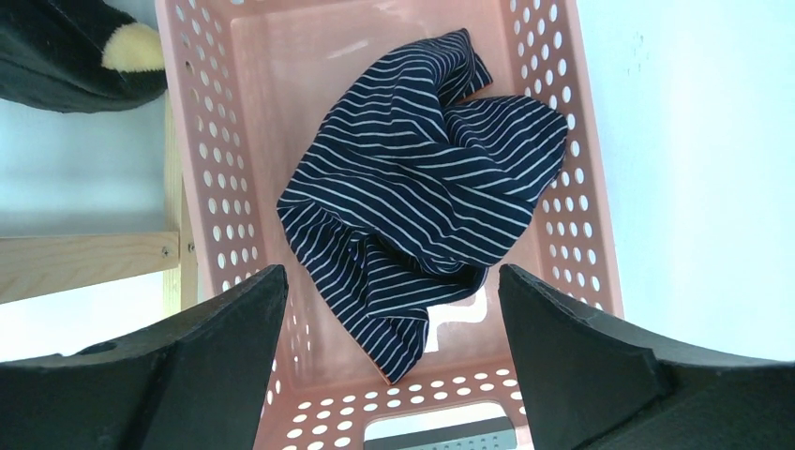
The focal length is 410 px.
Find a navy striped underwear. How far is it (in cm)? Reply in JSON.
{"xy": [422, 197], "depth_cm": 19.6}
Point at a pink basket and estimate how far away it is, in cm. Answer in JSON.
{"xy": [202, 141], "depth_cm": 21.4}
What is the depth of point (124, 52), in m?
0.235
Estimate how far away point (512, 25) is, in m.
0.271
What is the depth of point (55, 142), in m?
0.280
